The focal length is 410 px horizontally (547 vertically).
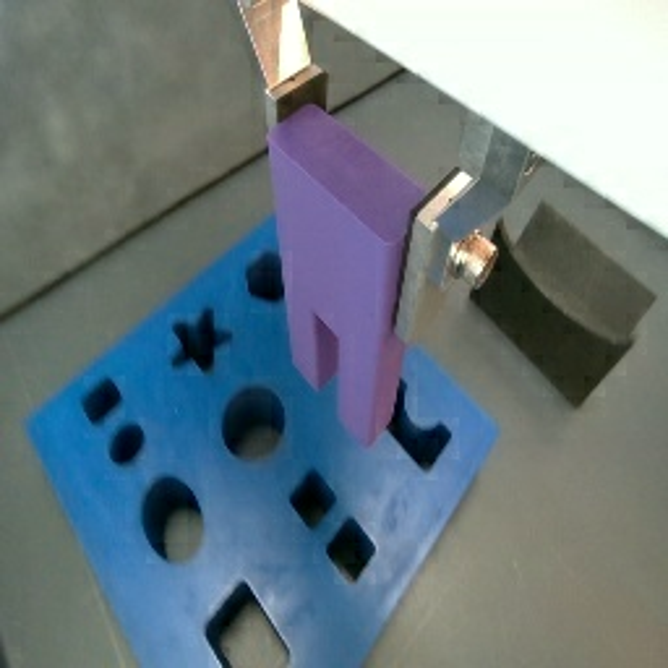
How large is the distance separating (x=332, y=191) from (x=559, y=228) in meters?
0.36

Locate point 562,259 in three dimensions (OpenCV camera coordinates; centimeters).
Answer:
(23.2, -5.7, 39.8)

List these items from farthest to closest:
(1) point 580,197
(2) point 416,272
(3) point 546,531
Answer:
1. (1) point 580,197
2. (3) point 546,531
3. (2) point 416,272

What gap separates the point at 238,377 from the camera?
0.953 ft

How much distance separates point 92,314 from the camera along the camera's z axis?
0.37 m

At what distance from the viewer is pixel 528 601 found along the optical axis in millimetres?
280

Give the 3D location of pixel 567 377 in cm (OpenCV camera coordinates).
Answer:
(20.3, 2.5, 34.2)

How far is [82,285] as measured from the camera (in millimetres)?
382

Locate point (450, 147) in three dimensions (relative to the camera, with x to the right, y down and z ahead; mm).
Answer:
(152, -174, 498)

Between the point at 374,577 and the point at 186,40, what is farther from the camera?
the point at 186,40

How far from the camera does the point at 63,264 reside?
1.245 ft

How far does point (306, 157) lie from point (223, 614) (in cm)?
20.9

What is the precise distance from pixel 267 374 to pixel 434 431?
12.2cm

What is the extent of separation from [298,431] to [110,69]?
1.051ft

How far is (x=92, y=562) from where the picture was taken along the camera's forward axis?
0.23 meters

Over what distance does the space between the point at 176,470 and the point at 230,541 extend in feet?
0.17

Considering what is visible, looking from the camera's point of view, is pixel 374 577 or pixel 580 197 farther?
pixel 580 197

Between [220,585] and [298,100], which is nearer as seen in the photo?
[298,100]

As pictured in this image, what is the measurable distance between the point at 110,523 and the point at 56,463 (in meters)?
0.05

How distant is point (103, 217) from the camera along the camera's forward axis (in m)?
0.39

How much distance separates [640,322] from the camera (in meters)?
0.39

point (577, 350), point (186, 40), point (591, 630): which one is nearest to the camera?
point (591, 630)

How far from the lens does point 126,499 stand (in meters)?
0.25
